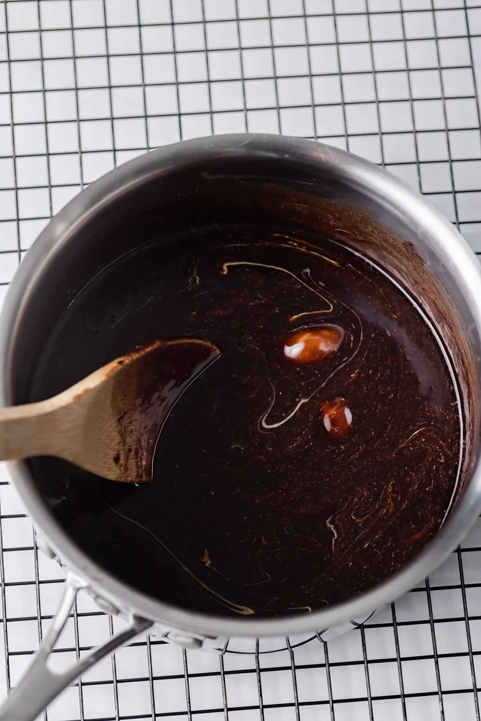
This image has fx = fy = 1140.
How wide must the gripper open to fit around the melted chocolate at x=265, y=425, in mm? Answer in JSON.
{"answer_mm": 156}
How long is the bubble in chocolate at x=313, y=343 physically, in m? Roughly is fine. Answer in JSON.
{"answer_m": 0.02}
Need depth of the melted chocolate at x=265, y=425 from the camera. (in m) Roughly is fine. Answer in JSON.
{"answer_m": 0.42}
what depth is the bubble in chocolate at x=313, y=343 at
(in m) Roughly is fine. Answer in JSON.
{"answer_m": 0.43}
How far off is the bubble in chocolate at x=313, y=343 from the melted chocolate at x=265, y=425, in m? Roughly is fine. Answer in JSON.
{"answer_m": 0.04}
